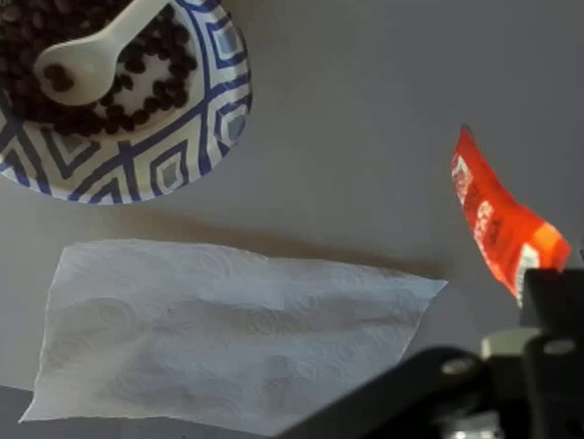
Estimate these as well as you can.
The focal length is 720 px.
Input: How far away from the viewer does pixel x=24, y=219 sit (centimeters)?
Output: 48.0 cm
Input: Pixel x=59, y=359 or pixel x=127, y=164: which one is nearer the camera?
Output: Pixel x=127, y=164
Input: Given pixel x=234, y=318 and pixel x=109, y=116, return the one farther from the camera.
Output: Pixel x=234, y=318
